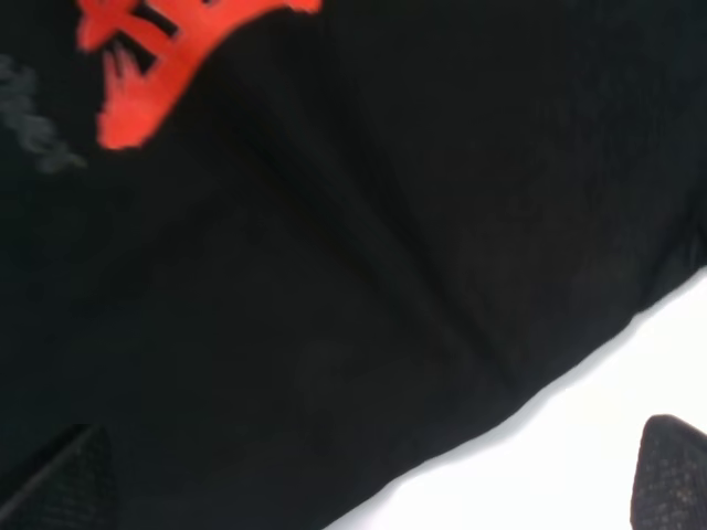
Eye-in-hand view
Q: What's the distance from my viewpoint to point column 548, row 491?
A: It's roughly 0.174 metres from the lens.
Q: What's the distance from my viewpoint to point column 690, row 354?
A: It's roughly 0.163 metres from the lens.
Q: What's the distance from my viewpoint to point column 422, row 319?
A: It's roughly 0.166 metres from the lens.
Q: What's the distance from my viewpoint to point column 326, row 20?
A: It's roughly 0.153 metres from the lens.
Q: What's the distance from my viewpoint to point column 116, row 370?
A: It's roughly 0.175 metres from the lens.
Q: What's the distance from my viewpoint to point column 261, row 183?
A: It's roughly 0.162 metres from the lens.
